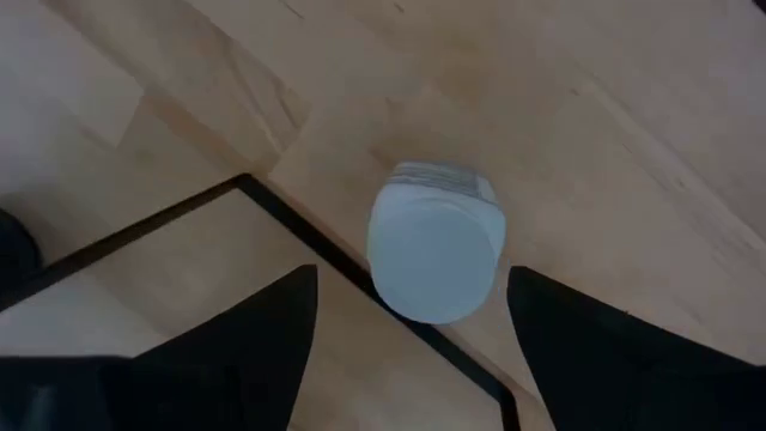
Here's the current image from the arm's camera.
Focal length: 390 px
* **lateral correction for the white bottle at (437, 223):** right 0.3 inches
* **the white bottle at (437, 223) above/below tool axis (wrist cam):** up 0.4 inches
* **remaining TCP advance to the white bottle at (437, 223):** 0.9 inches
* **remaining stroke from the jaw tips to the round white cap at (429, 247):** 0.9 inches
